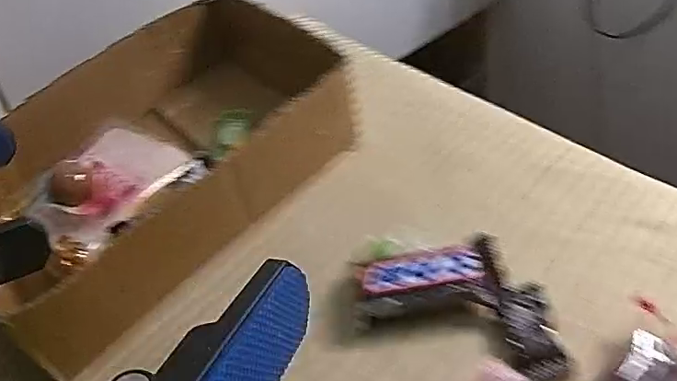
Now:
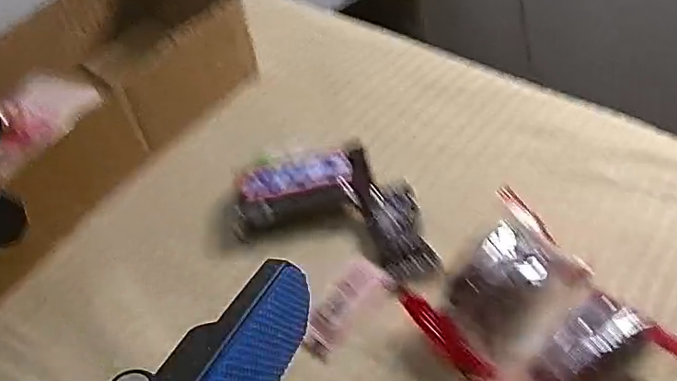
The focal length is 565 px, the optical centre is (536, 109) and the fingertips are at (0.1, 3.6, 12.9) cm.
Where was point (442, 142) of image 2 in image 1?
[563, 233]
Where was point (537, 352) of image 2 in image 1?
out of view
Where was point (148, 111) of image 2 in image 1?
[251, 183]
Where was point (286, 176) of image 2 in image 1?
[412, 271]
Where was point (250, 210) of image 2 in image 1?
[374, 303]
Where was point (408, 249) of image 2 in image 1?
[542, 352]
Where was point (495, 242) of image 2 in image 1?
[637, 353]
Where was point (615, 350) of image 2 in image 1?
out of view
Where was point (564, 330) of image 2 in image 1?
out of view
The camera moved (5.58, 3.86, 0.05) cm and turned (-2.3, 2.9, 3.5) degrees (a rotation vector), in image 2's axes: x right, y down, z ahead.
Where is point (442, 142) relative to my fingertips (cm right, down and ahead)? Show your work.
Match in image 1: (563, 233)
Lens distortion: small
Without the rotation = (563, 233) rotated by (2.3, -2.9, -3.5) degrees = (541, 208)
Disparity in x = 541 - 442 = 99 px
Pixels from centre = 541 - 536 = 5 px
Depth = (focal length · move right - pixels from centre · move ahead) / disparity = (565 · 5.58 - 5 · 0.05) / 99 = (3152.7 - 0.25) / 99 = 3152.45 / 99 = 31.8 cm
Right of the camera = (x - centre x) · depth / focal length = (442 - 536) · 31.8 / 565 = -5.3 cm
Down from the camera = (y - centre y) · depth / focal length = (142 - 109) · 31.8 / 565 = 1.9 cm
From the fingertips = (right, down, depth) - fingertips = (-5.3, 1.9, 31.8) - (0.1, 3.6, 12.9) = (-5.4, -1.7, 18.9) cm
Would the fingertips close on that exact spot? no
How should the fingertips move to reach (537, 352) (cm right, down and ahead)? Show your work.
Match in image 1: out of view, so can't triangulate
Depth by eye ≈ 19.5 cm
Right of the camera ≈ 0.0 cm
Down from the camera ≈ 9.0 cm
From the fingertips = (right, down, depth) - fingertips = (0.0, 9.0, 19.5) - (0.1, 3.6, 12.9) = (-0.1, 5.4, 6.6) cm
Would the fingertips close on that exact spot? no
